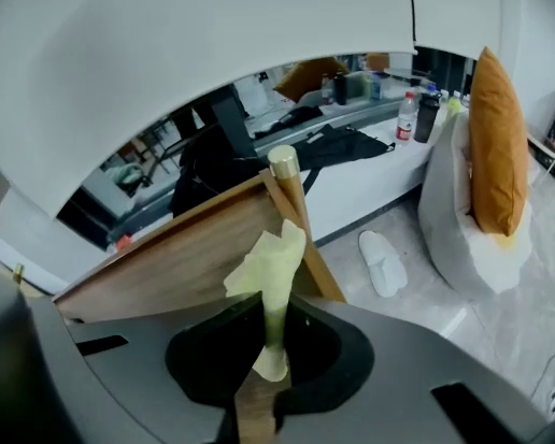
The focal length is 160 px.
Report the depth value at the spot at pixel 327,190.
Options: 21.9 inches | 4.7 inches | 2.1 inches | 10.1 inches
21.9 inches
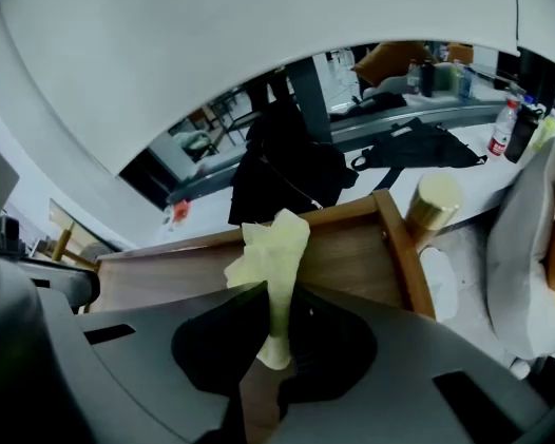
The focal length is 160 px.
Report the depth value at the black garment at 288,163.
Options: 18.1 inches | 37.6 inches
18.1 inches
